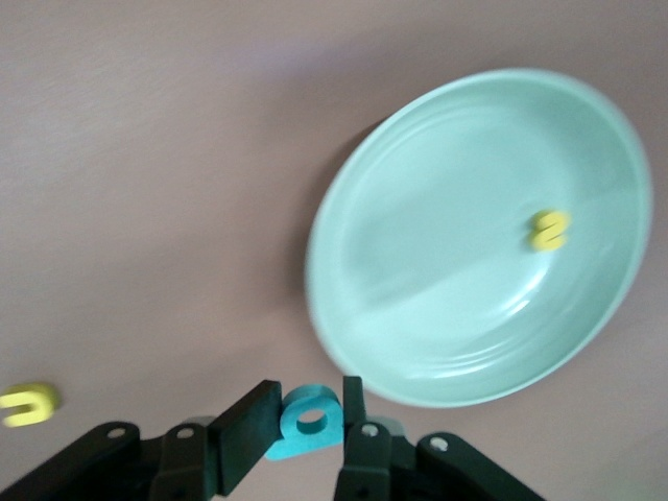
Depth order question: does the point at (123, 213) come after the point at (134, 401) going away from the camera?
no

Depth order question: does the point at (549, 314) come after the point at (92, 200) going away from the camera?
yes

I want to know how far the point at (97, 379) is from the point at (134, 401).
2.6 centimeters

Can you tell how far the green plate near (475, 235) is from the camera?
24.1 centimeters

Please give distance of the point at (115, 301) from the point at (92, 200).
5.7 centimeters

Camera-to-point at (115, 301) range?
22.3 centimeters

